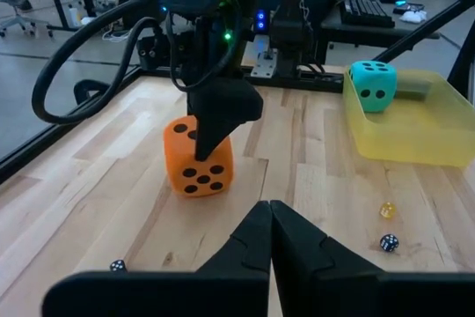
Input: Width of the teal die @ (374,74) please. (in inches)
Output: 3.0 inches
